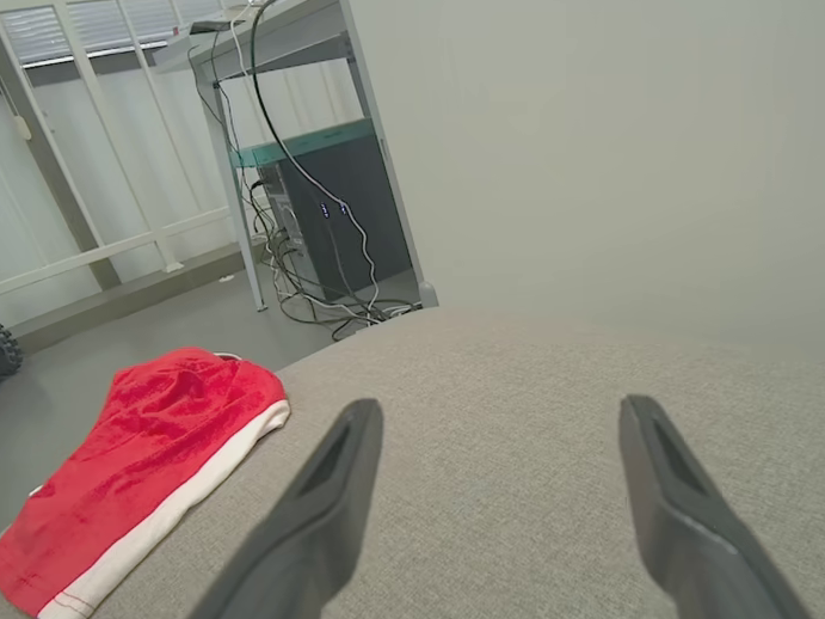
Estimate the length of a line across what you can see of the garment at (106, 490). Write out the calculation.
True size ≈ 22.3 cm
Edges: (3, 593), (239, 360)
Apparent size = √((239 − 3)² + (593 − 360)²) = 332 px
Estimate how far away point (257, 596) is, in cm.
6.7
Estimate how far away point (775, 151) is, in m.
0.614
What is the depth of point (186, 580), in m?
0.309
